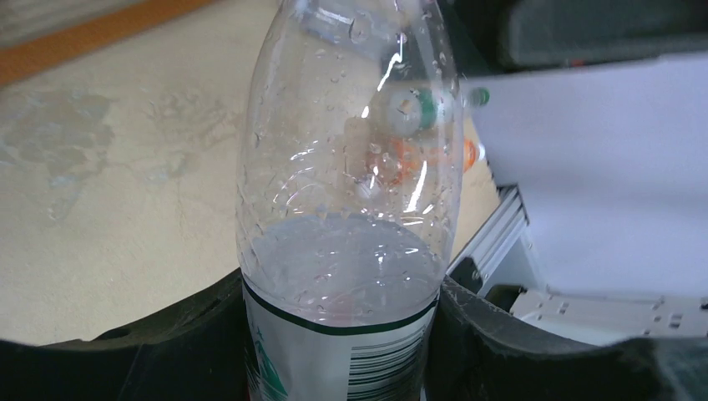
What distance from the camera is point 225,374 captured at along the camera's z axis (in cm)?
9.1

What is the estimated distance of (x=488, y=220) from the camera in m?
0.69

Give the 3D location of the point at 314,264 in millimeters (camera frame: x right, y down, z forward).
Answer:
(-9, 11, 69)

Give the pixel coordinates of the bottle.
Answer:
(346,168)

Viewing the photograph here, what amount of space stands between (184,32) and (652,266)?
31.32 inches

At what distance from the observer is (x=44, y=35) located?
0.29 m

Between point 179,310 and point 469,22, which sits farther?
point 469,22

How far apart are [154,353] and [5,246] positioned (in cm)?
33.7

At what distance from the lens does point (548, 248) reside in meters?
0.77

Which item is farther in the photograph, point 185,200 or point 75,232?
point 185,200

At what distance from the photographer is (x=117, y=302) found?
1.088 ft

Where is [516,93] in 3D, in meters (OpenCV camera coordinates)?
(0.273, -0.192, 0.619)

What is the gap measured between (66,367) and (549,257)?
868 millimetres

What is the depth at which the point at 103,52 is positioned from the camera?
321 mm

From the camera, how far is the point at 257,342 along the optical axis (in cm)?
9.4

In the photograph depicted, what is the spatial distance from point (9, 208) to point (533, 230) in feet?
2.69

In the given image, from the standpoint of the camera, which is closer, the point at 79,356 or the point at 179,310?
the point at 79,356

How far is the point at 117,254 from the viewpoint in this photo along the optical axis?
0.33 meters
